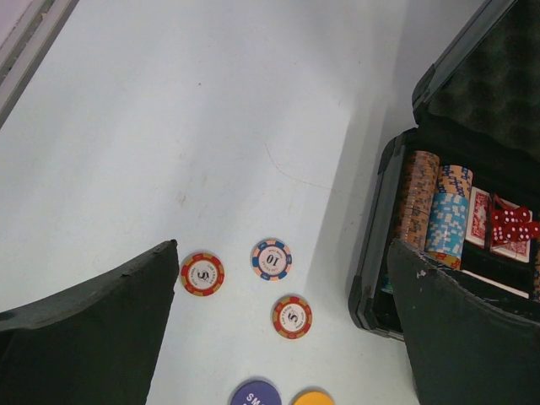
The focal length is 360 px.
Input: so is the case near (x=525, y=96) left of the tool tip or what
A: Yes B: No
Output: B: No
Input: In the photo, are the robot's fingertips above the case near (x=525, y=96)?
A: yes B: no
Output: B: no
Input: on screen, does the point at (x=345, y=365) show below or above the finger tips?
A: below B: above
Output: A: below
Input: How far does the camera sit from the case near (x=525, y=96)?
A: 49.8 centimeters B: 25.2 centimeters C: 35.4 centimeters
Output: C: 35.4 centimeters
